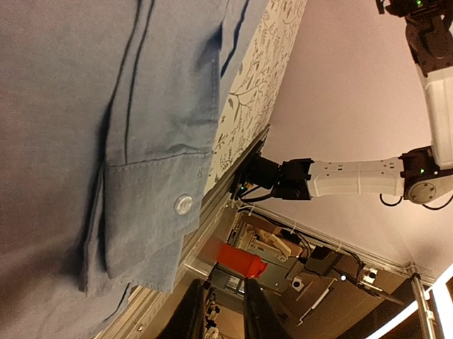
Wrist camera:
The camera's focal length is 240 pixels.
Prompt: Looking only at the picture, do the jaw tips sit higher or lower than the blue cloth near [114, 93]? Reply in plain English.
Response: The jaw tips are lower in the picture.

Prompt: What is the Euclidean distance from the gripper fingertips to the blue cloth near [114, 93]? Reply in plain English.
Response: roughly 8.8cm

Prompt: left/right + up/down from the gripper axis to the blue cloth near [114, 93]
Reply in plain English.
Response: You'd move 3.8cm left and 7.8cm up.

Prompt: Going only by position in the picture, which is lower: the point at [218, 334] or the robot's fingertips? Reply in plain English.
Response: In the picture, the point at [218, 334] appears lower than the robot's fingertips.

